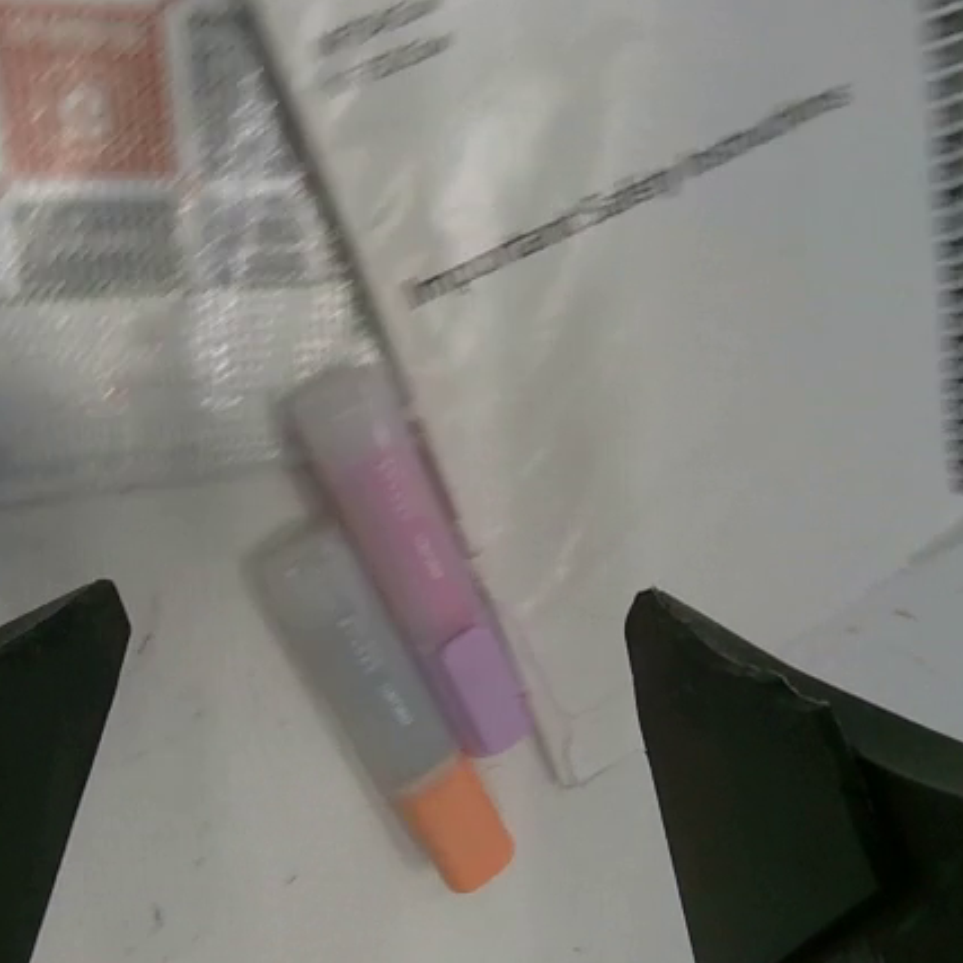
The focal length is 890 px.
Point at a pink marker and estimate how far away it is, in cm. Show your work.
Pixel: (346, 411)
Edges: (376, 578), (456, 542)
Size in the image = sqrt((456 - 376)**2 + (578 - 542)**2) = 88 px
Actual size ~ 2.3 cm
Distance from the camera = focal length * actual size / size in the image = 890 * 2.3 / 88 = 23.3 cm
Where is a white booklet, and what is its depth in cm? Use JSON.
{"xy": [657, 201], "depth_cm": 22.3}
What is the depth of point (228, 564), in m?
0.217
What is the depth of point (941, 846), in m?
0.062
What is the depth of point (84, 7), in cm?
17.4
